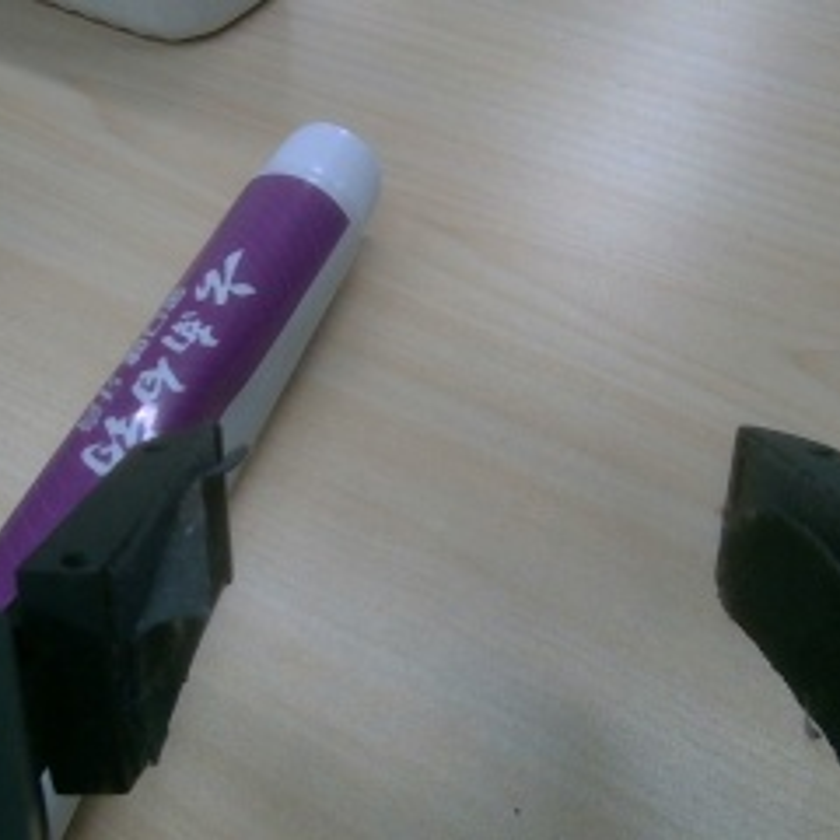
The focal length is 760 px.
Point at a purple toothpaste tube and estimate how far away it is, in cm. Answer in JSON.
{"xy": [208, 365], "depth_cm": 14.0}
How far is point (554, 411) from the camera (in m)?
0.173
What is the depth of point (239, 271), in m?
0.150
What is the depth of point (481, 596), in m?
0.147
